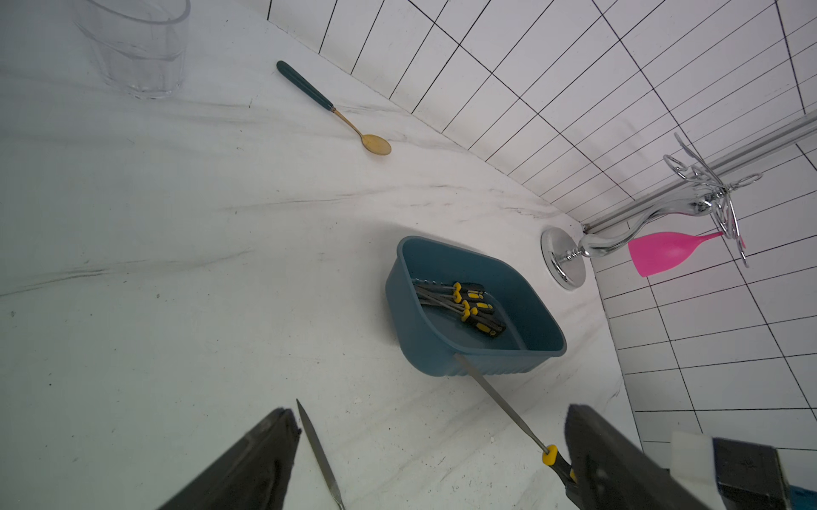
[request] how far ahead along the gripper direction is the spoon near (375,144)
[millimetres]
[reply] I'd say 423 mm.
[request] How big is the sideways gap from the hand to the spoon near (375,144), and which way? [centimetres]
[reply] 7.3 cm to the left, roughly.
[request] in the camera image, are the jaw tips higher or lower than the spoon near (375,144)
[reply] In the camera image, the jaw tips appear lower than the spoon near (375,144).
